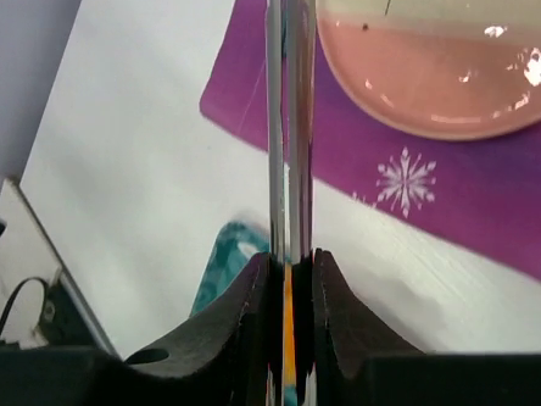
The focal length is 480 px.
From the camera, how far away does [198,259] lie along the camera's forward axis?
1.466 feet

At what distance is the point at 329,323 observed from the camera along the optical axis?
0.289 ft

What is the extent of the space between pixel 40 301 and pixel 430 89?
0.55m

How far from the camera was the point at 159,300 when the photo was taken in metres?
0.49

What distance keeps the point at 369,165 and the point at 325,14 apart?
0.11 m

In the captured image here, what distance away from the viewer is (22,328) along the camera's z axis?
0.66 metres

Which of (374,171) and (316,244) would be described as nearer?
(374,171)

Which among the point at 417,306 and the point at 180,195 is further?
the point at 180,195

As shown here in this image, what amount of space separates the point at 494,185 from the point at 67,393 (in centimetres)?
27.1

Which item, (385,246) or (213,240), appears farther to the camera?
(213,240)

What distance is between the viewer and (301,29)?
12.9cm

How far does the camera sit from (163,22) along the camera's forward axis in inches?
18.36

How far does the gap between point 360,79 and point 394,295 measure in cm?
14.7

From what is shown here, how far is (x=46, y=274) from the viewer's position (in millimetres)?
625

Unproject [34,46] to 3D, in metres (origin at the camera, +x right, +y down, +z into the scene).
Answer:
(-0.281, -0.187, 0.595)

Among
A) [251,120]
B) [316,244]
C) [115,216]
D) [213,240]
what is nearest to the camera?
[316,244]

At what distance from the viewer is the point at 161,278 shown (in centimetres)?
48.3

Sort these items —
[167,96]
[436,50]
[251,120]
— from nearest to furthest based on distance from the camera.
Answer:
[436,50] < [251,120] < [167,96]

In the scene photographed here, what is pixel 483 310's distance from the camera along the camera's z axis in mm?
280

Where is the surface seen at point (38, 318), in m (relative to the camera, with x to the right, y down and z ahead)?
(-0.292, 0.146, 0.633)

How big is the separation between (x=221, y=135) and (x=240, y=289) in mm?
323

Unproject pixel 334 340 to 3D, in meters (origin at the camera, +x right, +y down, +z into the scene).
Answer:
(0.011, 0.023, 0.080)

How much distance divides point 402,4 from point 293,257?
0.760 feet
